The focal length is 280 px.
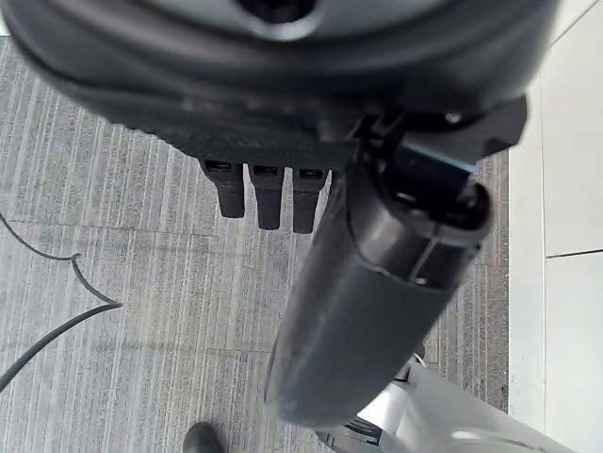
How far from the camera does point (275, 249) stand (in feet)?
2.075

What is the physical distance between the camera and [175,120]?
0.182 ft

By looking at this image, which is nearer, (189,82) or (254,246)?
(189,82)

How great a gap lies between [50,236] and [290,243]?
20.43 inches

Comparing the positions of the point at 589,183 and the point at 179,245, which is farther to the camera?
the point at 179,245

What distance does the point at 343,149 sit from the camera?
0.061 m

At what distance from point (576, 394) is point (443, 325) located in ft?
0.745

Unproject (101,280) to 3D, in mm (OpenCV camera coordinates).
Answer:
(-450, 91, 612)

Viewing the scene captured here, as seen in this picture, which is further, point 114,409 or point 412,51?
point 114,409

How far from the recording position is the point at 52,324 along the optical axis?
59.6cm

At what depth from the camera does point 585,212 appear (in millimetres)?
468

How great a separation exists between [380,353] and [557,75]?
0.734 metres

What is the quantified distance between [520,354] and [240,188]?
2.356ft

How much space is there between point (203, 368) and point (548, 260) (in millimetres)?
715

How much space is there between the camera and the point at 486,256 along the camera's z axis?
0.635m

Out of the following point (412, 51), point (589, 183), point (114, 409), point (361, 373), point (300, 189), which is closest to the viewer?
point (412, 51)

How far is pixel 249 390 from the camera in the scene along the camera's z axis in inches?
23.25

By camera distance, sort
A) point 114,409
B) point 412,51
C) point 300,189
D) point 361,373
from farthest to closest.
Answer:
1. point 114,409
2. point 300,189
3. point 361,373
4. point 412,51

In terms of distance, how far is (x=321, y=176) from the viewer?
10.6 centimetres

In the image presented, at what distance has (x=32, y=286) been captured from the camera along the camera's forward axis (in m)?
0.605

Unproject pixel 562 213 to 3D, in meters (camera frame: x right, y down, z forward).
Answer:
(0.452, -0.044, 0.517)

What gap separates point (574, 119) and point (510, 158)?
0.574 feet

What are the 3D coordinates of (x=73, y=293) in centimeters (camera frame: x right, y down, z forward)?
(-50.4, 11.8, 60.6)
